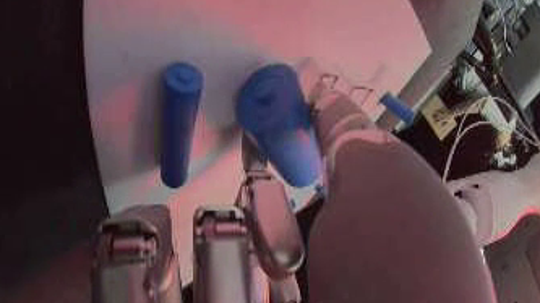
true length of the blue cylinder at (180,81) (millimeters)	46
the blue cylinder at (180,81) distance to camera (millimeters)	64
